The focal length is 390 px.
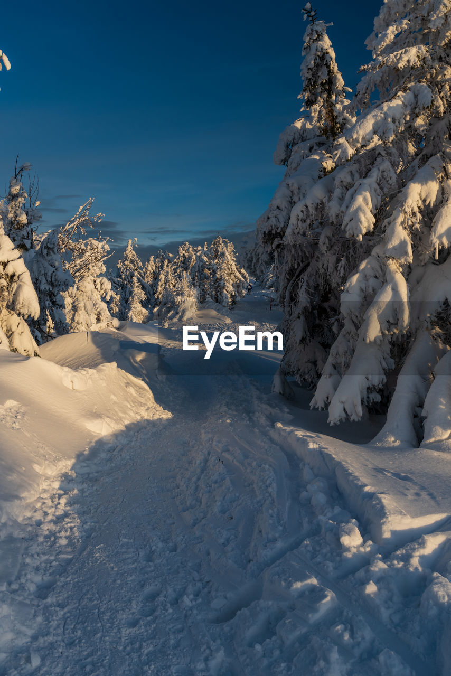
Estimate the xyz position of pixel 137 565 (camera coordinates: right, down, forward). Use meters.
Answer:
(-1.03, 2.64, 4.55)

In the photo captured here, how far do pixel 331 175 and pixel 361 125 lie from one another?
7.73ft

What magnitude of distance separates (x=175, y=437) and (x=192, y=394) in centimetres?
508

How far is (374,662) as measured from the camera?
113 inches

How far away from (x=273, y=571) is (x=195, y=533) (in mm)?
1511

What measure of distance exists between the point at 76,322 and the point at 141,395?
15.1 m

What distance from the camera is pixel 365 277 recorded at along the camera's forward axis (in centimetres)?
778

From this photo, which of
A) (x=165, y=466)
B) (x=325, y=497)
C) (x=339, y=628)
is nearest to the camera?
(x=339, y=628)

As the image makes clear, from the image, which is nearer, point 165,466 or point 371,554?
point 371,554

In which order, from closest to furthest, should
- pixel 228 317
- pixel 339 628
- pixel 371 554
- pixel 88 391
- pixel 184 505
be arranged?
pixel 339 628
pixel 371 554
pixel 184 505
pixel 88 391
pixel 228 317

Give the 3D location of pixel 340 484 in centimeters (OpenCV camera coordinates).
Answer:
(155, 197, 526)

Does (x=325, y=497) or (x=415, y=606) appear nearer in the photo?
(x=415, y=606)

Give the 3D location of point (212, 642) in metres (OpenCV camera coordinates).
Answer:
(-0.12, 2.67, 3.43)

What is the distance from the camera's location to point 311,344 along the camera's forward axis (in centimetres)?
1248

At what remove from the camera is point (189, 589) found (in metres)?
4.11

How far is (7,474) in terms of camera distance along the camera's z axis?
221 inches

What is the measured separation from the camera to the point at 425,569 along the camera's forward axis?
353 cm

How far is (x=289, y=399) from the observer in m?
13.1

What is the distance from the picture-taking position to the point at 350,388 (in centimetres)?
764

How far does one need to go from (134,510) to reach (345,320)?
5.75 meters

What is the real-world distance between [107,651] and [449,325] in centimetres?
755

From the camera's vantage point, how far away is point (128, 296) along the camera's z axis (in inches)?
2261

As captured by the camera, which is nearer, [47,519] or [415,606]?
[415,606]
